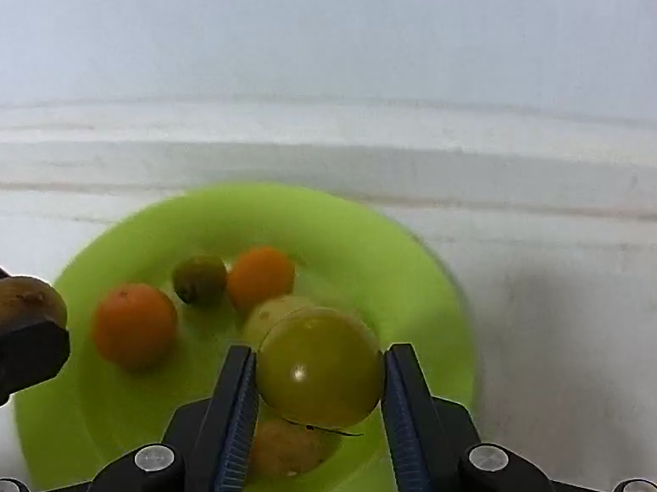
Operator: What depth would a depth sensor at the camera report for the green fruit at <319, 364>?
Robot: 0.108 metres
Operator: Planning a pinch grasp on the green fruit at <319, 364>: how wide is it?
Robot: 0.028 metres
